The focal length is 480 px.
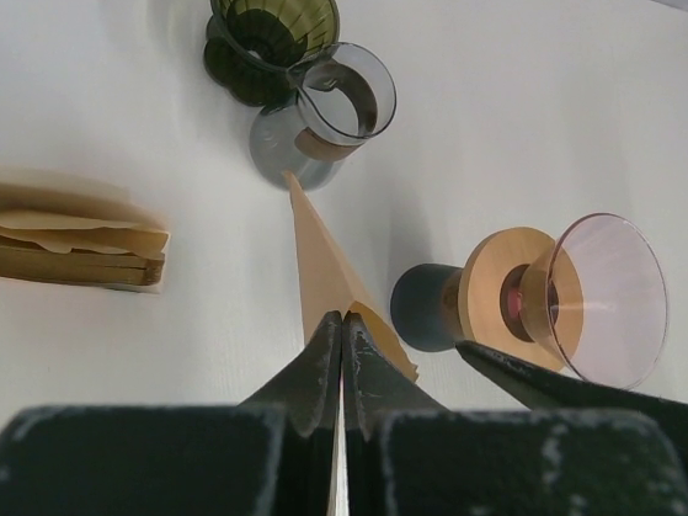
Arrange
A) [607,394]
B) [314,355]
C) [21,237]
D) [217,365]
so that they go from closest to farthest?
1. [314,355]
2. [607,394]
3. [21,237]
4. [217,365]

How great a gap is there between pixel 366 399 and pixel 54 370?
0.36 m

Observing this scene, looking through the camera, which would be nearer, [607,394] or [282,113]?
[607,394]

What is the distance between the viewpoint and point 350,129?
387mm

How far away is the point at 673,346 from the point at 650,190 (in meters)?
0.22

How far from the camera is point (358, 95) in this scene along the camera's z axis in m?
0.39

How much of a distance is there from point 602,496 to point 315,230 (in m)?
0.15

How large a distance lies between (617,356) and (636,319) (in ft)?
0.11

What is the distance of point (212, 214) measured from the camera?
1.374 ft

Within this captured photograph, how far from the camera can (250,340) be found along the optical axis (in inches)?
16.52

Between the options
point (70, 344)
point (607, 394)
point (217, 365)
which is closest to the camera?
point (607, 394)

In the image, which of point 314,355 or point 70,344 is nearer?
point 314,355

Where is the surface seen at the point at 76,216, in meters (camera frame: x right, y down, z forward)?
(-0.181, -0.028, 0.325)

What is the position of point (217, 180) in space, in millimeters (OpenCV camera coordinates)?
(-111, -68, 424)

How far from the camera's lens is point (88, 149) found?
38.3 cm

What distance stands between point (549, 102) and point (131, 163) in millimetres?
505

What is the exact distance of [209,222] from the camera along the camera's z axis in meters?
0.42

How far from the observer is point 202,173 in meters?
0.42

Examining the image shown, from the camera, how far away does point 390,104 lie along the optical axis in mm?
360

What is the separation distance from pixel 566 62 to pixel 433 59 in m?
0.22

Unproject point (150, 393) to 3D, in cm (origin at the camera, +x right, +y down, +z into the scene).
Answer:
(-15.4, 10.8, 38.1)

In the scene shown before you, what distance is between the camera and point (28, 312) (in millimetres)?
354

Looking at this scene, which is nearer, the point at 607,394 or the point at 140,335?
the point at 607,394
